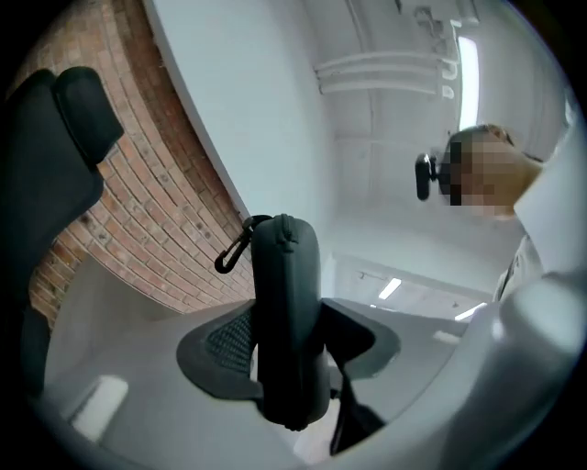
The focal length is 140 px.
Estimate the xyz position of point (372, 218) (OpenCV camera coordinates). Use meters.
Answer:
(1.350, -0.233, 2.070)

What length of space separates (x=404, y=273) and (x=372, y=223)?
885 millimetres

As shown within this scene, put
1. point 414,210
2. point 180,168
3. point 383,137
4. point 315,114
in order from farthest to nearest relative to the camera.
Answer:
point 414,210
point 383,137
point 315,114
point 180,168

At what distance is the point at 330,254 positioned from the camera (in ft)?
5.754

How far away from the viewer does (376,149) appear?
5.069 feet

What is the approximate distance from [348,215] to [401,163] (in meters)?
1.129

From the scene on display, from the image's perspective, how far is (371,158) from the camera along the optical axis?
1655 millimetres

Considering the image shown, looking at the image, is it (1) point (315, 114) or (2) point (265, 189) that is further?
(1) point (315, 114)

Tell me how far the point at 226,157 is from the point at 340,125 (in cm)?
171.0

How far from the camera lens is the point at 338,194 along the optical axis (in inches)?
86.12

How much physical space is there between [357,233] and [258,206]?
5.435ft

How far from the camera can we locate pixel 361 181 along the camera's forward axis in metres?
1.960

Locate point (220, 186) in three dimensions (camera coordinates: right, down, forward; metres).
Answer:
(-0.381, -0.248, 0.689)

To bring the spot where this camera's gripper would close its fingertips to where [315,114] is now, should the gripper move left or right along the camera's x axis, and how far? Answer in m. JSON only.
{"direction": "right", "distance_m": 0.233}

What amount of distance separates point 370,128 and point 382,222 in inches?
54.90

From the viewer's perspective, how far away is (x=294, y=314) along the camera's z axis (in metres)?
0.089

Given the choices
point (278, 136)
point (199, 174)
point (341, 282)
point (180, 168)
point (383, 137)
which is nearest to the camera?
point (180, 168)

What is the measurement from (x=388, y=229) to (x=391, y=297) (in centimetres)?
293.9

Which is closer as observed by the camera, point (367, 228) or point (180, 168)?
point (180, 168)

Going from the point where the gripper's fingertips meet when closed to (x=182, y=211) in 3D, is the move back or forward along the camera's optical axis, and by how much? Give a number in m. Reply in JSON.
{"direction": "forward", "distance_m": 0.443}

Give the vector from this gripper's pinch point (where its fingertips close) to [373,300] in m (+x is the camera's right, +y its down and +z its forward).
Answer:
(2.940, 2.377, 4.070)

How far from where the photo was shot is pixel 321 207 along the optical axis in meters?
1.636

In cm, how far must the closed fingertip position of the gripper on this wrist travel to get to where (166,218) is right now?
68.8

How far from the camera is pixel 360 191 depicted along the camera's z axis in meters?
2.097

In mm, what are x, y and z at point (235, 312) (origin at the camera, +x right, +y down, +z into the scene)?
(-37, 54, 82)

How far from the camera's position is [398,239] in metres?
1.722
